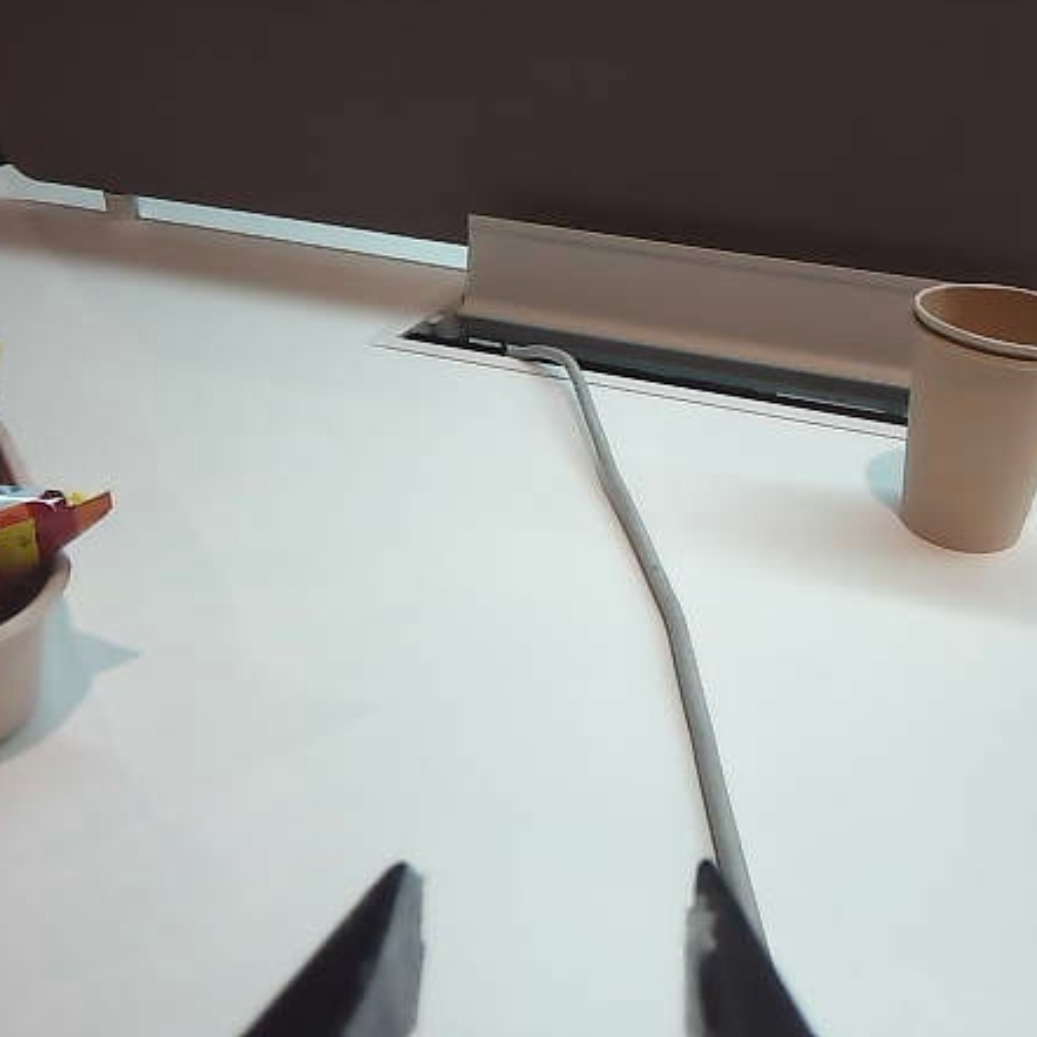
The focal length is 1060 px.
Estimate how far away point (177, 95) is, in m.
0.758
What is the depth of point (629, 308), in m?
0.685
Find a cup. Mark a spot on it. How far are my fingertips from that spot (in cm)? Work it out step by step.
Where the fingertips would meet: at (559, 886), depth ≈ 9.6 cm
Cup: at (1002, 350), depth ≈ 40.8 cm
Forward = object depth − fingertip depth = 40.8 − 9.6 = 31.2 cm
Right of the fingertips ≈ 14.0 cm
Down from the fingertips ≈ -8.3 cm
Distance = √(forward² + right² + down²) = √(31.2² + 14.0² + (-8.3)²) = 35.2 cm
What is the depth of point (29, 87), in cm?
79.3
